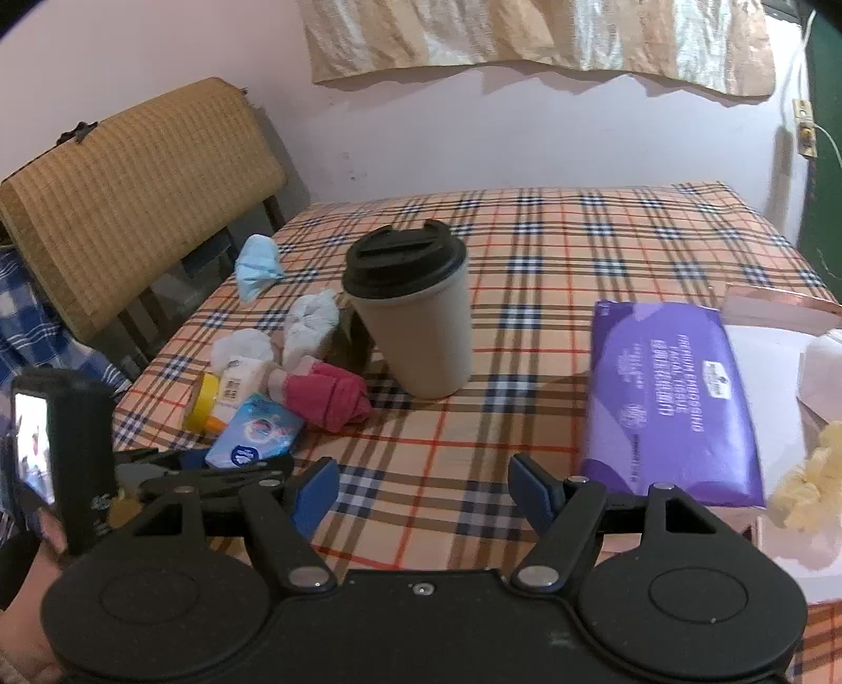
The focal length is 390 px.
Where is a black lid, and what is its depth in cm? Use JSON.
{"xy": [390, 262], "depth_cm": 22.2}
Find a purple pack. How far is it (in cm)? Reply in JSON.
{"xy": [668, 407], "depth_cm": 16.7}
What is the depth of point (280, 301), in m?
0.48
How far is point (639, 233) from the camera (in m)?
0.43
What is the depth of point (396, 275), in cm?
22.4
